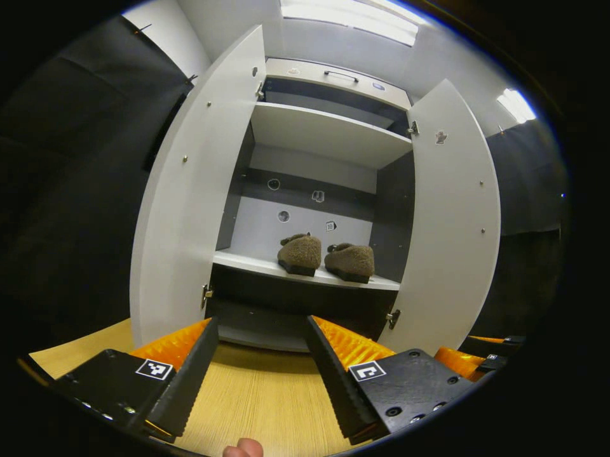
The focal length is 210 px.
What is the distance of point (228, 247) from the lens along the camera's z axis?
0.717 meters

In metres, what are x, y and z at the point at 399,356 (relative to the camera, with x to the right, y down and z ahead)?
(0.053, 0.074, 0.077)

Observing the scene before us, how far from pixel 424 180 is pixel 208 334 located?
1.938 ft

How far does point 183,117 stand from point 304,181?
606 mm

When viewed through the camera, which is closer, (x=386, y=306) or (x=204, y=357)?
(x=204, y=357)

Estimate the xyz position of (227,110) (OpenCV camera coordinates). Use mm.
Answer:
(-134, -256, 303)

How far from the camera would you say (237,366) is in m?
0.403

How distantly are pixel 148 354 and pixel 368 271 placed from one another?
455 millimetres

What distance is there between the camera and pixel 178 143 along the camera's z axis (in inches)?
7.27

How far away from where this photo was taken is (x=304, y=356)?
53.2cm

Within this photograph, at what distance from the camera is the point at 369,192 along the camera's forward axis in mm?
798

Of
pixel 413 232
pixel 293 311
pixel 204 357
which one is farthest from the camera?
pixel 293 311

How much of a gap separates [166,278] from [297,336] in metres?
0.404

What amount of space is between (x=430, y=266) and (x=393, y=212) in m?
0.286

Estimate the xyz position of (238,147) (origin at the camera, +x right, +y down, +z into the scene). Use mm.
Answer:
(-165, -241, 469)

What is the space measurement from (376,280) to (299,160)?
0.562 metres

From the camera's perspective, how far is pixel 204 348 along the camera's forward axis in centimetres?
10.0

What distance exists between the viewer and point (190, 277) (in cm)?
32.4

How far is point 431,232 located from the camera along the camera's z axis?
0.426 m

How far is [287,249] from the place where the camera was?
1.548 ft

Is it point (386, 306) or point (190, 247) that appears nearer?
point (190, 247)

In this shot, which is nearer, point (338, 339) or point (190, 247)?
point (338, 339)

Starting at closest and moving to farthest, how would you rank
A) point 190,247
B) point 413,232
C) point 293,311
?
1. point 190,247
2. point 413,232
3. point 293,311
